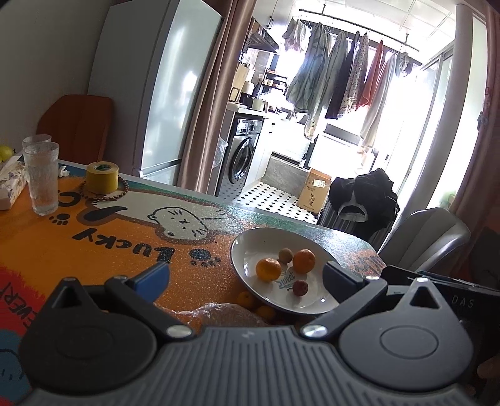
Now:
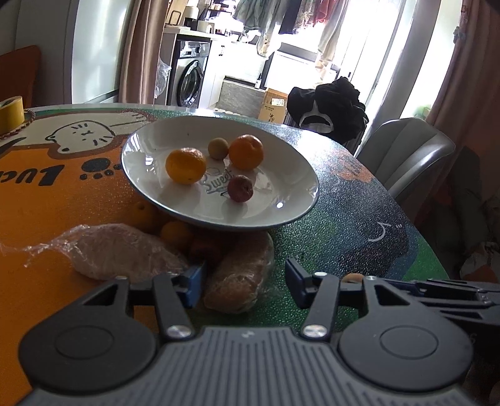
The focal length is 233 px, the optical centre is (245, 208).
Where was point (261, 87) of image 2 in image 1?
[305, 167]
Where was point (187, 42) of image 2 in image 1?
[243, 120]
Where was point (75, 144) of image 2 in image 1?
[177, 230]
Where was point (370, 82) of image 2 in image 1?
[404, 171]
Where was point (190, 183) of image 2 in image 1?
[270, 281]
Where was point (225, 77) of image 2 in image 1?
[272, 153]
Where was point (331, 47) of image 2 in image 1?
[372, 133]
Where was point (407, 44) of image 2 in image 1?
[437, 133]
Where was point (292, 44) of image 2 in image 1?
[336, 126]
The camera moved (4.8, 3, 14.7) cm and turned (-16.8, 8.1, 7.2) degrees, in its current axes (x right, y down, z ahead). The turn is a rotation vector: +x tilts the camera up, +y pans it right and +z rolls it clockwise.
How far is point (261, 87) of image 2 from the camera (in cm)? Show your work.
Same point in image 1: (305, 167)
Lens distortion: too large to triangulate
Estimated depth ~ 245.8 cm
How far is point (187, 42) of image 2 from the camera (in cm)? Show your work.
Same point in image 1: (243, 120)
Lens distortion: too large to triangulate
Estimated depth ~ 127.2 cm
